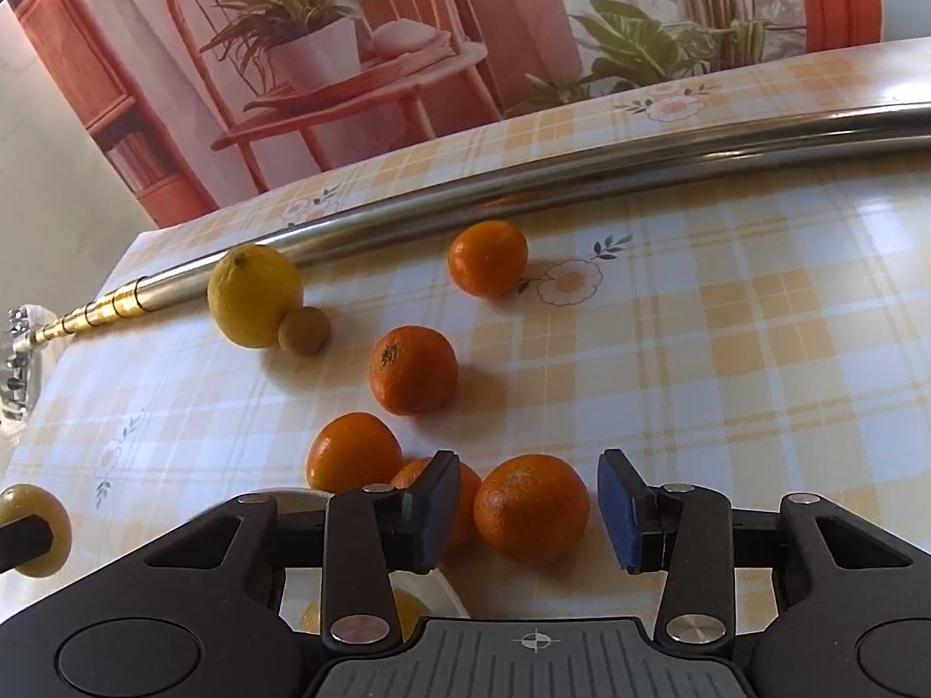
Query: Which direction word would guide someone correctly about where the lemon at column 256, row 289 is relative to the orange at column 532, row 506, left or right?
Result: left
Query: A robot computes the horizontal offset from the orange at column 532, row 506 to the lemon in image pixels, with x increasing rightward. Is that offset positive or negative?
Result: negative
